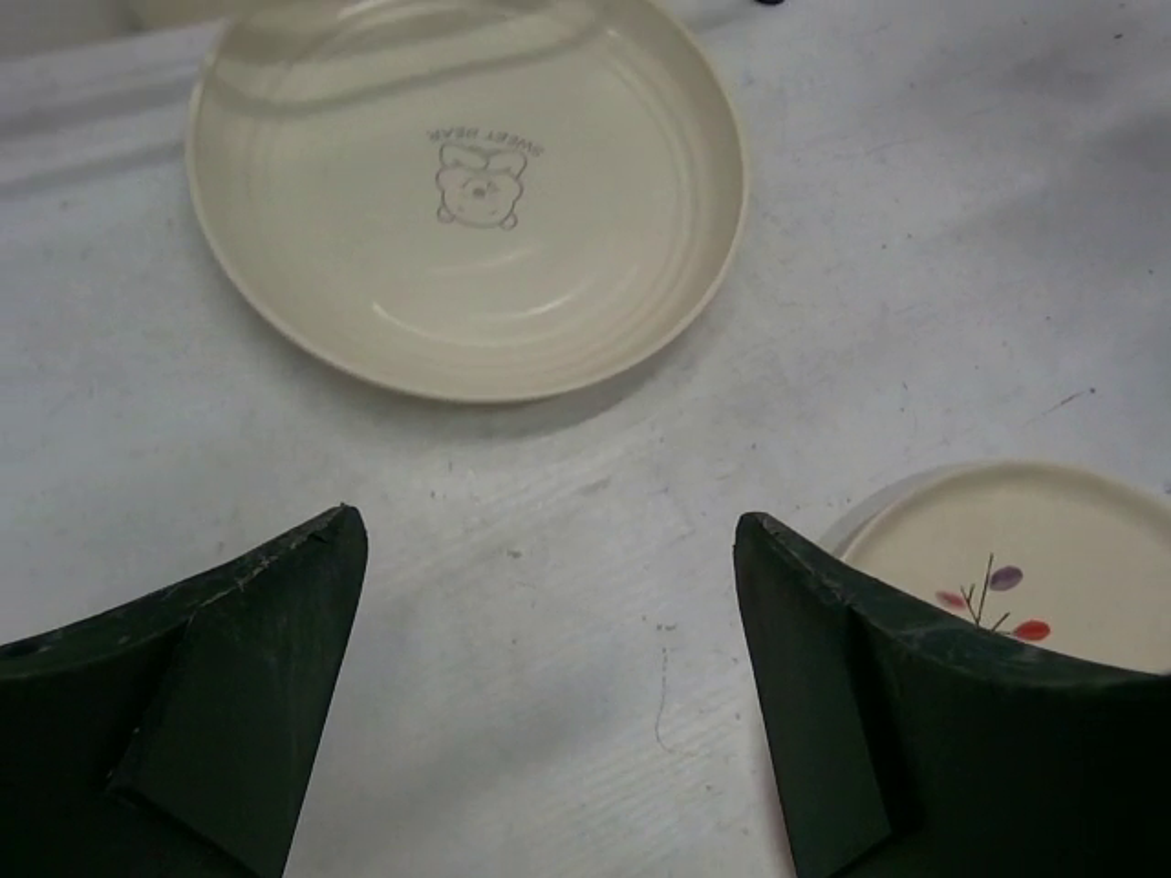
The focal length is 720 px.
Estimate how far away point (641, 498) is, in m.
0.26
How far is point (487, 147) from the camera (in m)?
0.28
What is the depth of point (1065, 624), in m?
0.26
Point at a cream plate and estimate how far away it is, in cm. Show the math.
Location: (478, 200)
Edge pixels: (194, 201), (745, 201)
Apparent size = 745 - 194 = 551 px
Real size ≈ 19.3 cm
Depth = focal length × real size / apparent size = 720 × 19.3 / 551 = 25.2 cm
